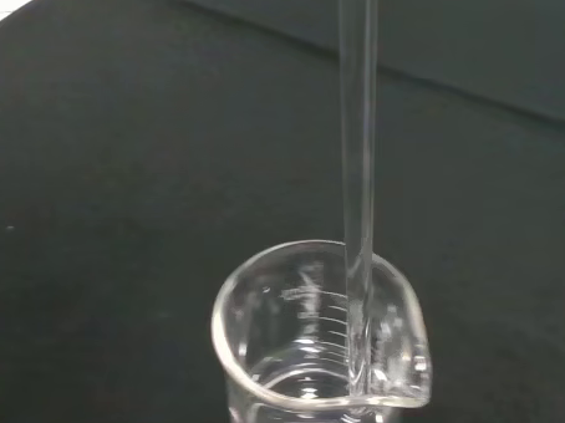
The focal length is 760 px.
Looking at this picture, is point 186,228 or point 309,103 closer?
point 186,228

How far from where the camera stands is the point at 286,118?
463 millimetres

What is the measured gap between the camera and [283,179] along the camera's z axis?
1.401 ft

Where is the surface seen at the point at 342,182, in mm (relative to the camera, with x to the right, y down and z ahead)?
(33, -16, 423)

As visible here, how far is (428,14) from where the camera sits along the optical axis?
21.04 inches

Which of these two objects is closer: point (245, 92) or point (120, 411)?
point (120, 411)

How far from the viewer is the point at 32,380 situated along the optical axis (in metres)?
0.34

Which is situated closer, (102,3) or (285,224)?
(285,224)

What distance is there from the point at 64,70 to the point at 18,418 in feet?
0.84

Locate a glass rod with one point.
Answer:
(356, 143)

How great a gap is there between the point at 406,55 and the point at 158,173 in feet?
0.61

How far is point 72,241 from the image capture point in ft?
1.31

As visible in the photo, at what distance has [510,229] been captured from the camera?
39.7 cm

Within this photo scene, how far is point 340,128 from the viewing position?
0.45 meters

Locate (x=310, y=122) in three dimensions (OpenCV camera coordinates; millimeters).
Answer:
(17, -54, 460)

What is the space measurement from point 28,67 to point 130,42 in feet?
0.23

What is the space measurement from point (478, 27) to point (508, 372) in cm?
26.7

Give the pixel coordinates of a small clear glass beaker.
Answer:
[319, 381]

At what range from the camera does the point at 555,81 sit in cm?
47.9
